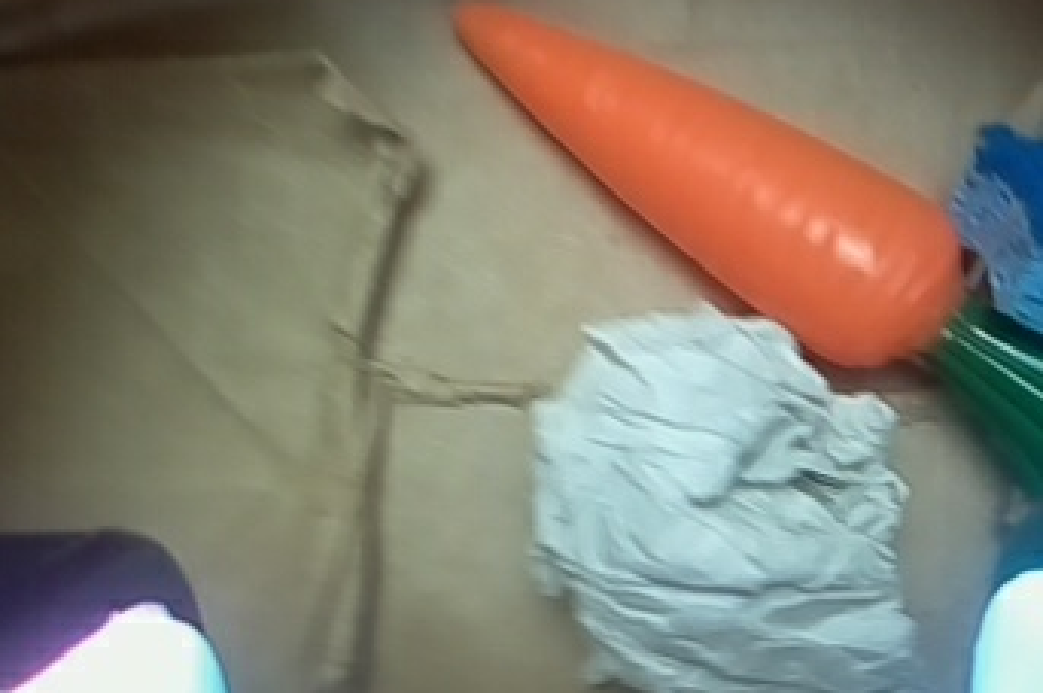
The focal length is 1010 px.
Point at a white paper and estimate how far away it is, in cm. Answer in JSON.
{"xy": [728, 533], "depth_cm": 11.8}
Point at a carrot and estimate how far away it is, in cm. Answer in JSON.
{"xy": [722, 183], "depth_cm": 15.2}
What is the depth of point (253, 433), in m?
0.164
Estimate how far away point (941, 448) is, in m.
0.157
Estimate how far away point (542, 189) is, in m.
0.172
